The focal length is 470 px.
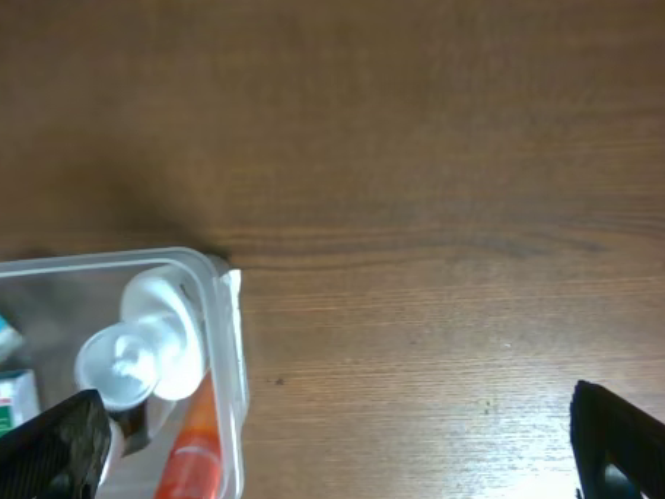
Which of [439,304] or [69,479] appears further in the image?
[439,304]

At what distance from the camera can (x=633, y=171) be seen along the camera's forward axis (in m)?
0.319

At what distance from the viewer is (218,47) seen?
30.7 centimetres

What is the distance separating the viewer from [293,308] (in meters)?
0.319

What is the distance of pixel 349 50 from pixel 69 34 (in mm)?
185

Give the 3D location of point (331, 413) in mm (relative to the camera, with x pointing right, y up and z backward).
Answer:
(-1, -112, -325)

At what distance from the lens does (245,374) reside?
0.316 meters

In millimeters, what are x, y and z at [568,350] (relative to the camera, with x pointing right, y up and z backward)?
(160, -69, -325)

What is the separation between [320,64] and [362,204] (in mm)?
96

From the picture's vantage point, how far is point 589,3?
312 millimetres

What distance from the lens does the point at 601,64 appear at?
12.38 inches

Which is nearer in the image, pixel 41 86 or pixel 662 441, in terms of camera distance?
pixel 662 441

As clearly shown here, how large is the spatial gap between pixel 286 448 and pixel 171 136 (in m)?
0.225

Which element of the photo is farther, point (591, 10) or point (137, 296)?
point (591, 10)

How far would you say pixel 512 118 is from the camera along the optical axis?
0.315 meters

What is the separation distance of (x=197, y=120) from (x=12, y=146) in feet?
0.412

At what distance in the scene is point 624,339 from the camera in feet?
1.069

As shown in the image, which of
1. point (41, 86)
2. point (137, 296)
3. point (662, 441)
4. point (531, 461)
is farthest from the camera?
point (531, 461)

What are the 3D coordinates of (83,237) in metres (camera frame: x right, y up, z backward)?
(-0.167, 0.008, -0.312)

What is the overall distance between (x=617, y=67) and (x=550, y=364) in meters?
0.203

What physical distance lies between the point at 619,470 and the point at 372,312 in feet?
0.786

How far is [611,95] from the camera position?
0.316m

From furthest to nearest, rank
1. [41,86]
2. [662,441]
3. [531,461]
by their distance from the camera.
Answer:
[531,461] → [41,86] → [662,441]
